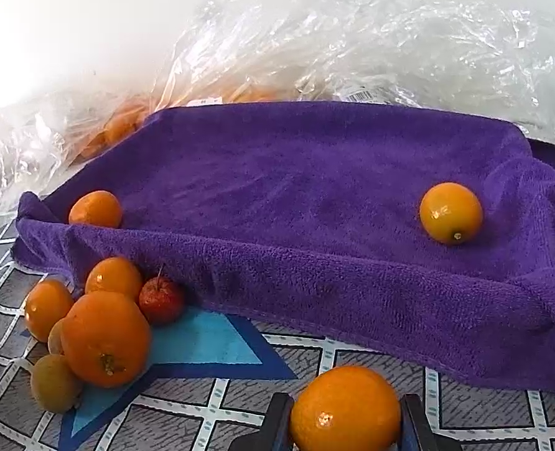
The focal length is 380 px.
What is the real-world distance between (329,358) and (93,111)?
0.418 metres

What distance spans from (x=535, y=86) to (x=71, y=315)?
0.423 m

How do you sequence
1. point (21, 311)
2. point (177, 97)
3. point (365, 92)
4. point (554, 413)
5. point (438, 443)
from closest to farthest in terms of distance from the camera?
point (438, 443) → point (554, 413) → point (21, 311) → point (365, 92) → point (177, 97)

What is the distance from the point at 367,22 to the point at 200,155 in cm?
22.7

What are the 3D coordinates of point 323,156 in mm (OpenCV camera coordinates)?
(35, -55, 301)

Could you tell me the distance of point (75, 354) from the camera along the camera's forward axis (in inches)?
5.51

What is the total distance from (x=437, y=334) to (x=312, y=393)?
59mm

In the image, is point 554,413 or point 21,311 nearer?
point 554,413

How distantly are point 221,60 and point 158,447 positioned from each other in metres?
0.408

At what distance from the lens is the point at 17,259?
25.1 cm

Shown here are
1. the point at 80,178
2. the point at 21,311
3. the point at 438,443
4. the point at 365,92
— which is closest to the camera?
the point at 438,443

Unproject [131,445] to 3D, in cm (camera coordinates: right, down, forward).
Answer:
(-6.2, 8.2, 12.7)

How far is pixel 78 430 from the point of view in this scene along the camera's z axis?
135 mm

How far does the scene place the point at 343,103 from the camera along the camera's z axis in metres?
0.315

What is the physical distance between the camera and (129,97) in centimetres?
45.4

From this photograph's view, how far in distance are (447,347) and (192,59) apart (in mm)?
427

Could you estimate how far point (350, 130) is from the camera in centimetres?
31.3

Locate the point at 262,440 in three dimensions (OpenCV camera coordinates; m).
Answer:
(-0.005, 0.051, 0.083)

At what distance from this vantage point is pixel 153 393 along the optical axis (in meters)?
0.149

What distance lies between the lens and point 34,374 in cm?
14.2

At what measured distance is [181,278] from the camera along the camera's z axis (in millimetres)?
178

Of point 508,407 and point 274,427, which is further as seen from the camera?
point 508,407
